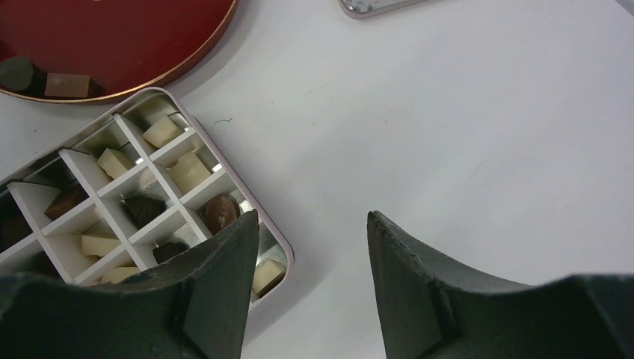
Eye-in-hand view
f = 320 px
Left or right: where is the glossy red plate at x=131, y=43 relative to the jaws?
left
Along the gripper's pointing direction, would the glossy red plate lie beyond a 9 cm advance? True or false?
True
